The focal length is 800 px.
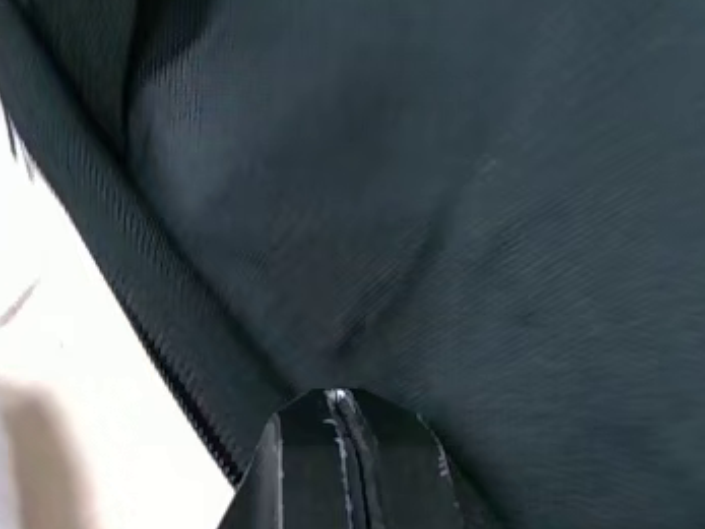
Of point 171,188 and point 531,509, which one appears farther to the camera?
point 171,188

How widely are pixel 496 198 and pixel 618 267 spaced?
0.65 inches

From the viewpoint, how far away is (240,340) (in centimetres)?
10.5

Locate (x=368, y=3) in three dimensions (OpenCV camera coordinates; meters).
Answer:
(0.002, -0.034, 0.109)

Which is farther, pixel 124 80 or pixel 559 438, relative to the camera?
pixel 124 80

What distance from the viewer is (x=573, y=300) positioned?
0.300 feet

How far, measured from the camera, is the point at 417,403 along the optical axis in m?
0.09

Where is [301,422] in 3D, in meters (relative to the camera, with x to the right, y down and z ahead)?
(-0.005, 0.016, 0.080)

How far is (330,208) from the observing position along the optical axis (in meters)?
0.11

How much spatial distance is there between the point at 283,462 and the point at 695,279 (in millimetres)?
48

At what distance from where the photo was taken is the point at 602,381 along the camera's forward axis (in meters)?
0.09

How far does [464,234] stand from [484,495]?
1.23 inches

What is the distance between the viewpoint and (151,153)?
12.0 centimetres

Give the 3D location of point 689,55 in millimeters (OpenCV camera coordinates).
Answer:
(36, -22, 92)

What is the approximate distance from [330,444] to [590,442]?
0.096 feet

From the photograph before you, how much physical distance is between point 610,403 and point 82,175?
0.08 m

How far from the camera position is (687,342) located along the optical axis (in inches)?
3.40

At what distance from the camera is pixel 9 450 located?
5.48 inches

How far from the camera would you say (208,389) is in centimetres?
10.1

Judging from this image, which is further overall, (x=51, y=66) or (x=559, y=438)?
(x=51, y=66)

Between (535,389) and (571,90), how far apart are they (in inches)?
1.37
